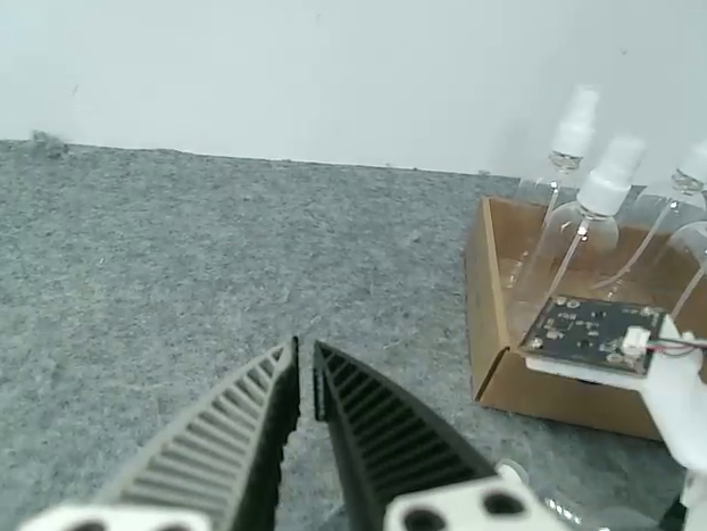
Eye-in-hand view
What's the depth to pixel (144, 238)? ~445mm
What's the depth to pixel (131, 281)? ~408mm
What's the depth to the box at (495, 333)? ~334mm
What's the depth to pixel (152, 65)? ~540mm
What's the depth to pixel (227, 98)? ~570mm
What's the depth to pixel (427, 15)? ~527mm
